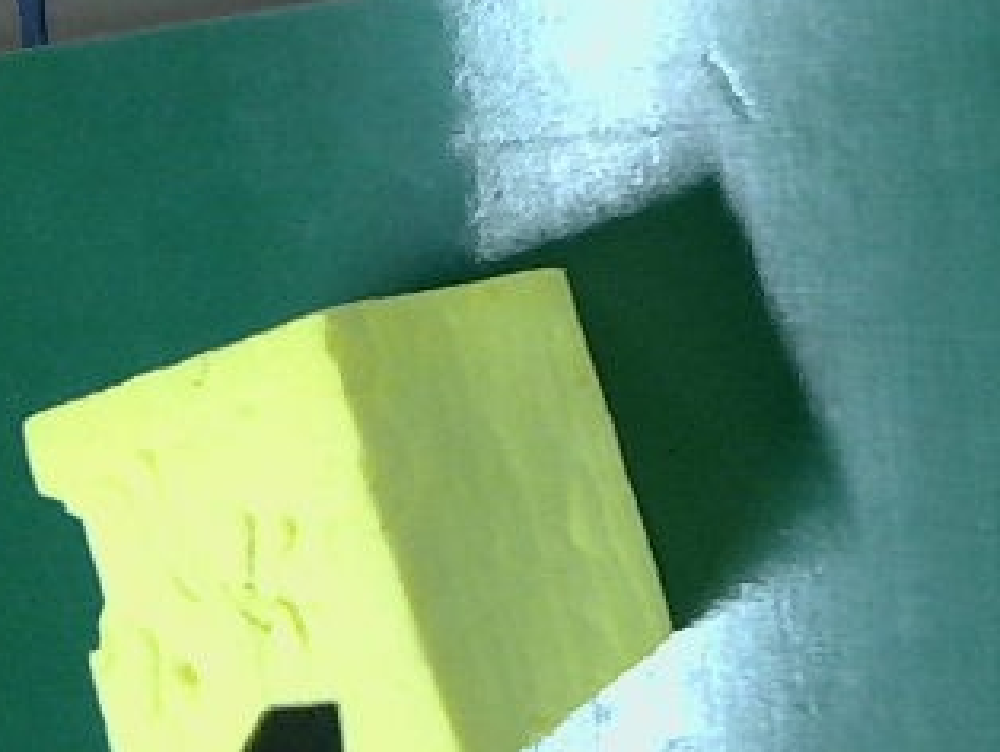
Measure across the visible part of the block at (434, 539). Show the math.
True span ≈ 7.8 cm
Opposite edges: (99, 632), (627, 487)
Span in pixels = √((627 − 99)² + (632 − 487)²) = 548 px
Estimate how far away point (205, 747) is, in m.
0.20
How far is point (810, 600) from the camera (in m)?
0.22
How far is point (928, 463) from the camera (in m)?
0.21
